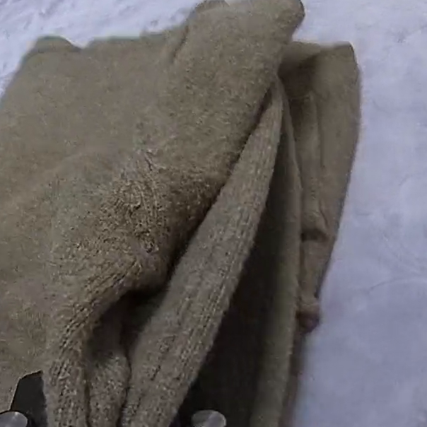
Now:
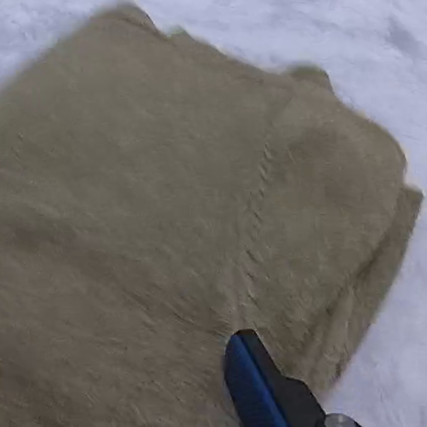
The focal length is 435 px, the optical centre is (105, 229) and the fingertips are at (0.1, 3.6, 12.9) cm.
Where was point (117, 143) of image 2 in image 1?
[62, 148]
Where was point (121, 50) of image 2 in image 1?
[45, 76]
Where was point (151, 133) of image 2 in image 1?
[87, 127]
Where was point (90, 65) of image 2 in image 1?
[25, 101]
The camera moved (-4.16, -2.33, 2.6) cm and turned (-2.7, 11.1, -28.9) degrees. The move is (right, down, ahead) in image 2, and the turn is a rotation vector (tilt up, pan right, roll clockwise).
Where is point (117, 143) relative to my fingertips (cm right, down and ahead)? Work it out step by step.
Same point in image 1: (62, 148)
Lens distortion: small
Corrected for the turn = (62, 148) rotated by (2.7, -11.1, 28.9) degrees = (29, 92)
Shift in x = 29 − 117 = -88 px
Pixels from centre = 29 − 105 = -76 px
Depth = (focal length × move right − pixels from centre × move ahead) ÷ shift = (435 × (-4.16) − (-76) × 2.6) ÷ (-88) = (-1809.6 − (-197.6)) ÷ (-88) = -1612 ÷ (-88) = 18.3 cm
Right of the camera = (x − centre x) × depth ÷ focal length = (117 − 105) × 18.3 ÷ 435 = 0.5 cm
Down from the camera = (y − centre y) × depth ÷ focal length = (143 − 229) × 18.3 ÷ 435 = -3.6 cm
Offset = (right, down, depth) − fingertips = (0.5, -3.6, 18.3) − (0.1, 3.6, 12.9) = (0.4, -7.2, 5.4) cm
Is that point where the fingertips would close? no
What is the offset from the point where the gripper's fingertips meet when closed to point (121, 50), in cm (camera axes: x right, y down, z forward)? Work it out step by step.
Same point in image 1: (45, 76)
Lens distortion: significant, but it mostly cancels in the depth
Corrected for the turn = (45, 76) rotated by (2.7, -11.1, 28.9) degrees = (50, 17)
Shift in x = 50 − 121 = -71 px
Pixels from centre = 50 − 105 = -55 px
Depth = (focal length × move right − pixels from centre × move ahead) ÷ shift = (435 × (-4.16) − (-55) × 2.6) ÷ (-71) = (-1809.6 − (-143)) ÷ (-71) = -1666.6 ÷ (-71) = 23.5 cm
Right of the camera ≈ 0.9 cm
Down from the camera ≈ -10.3 cm
Offset = (right, down, depth) − fingertips = (0.9, -10.3, 23.5) − (0.1, 3.6, 12.9) = (0.8, -13.9, 10.6) cm
Is that point where the fingertips would close? no
